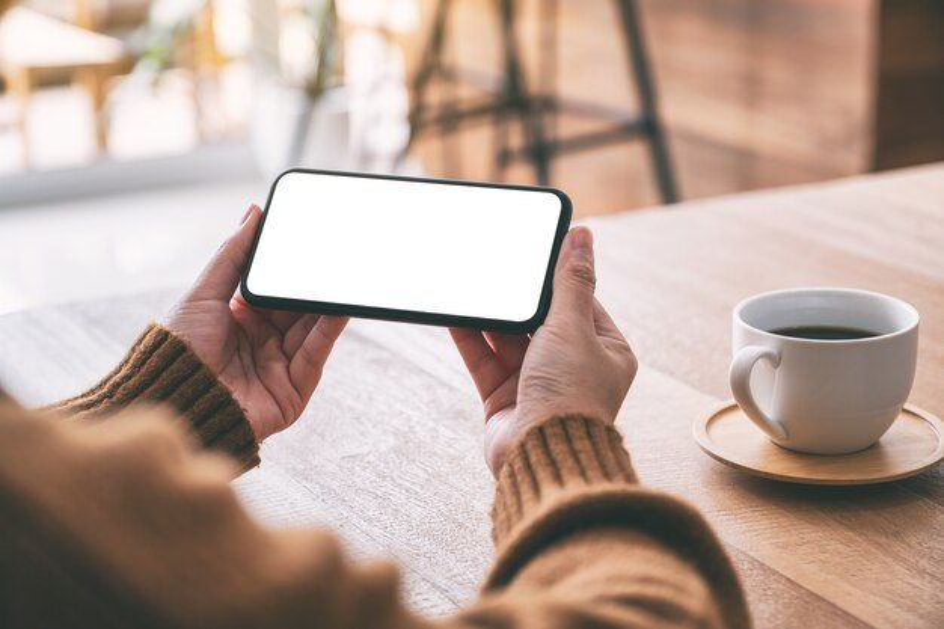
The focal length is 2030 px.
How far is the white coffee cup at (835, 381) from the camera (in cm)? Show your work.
Opposite edges: (728, 372), (915, 370)
Actual size ≈ 7.6 cm
Size in the image = sqrt((915 - 728)^2 + (372 - 370)^2) = 187 px
Depth = focal length * actual size / size in the image = 2030 * 7.6 / 187 = 82.5 cm
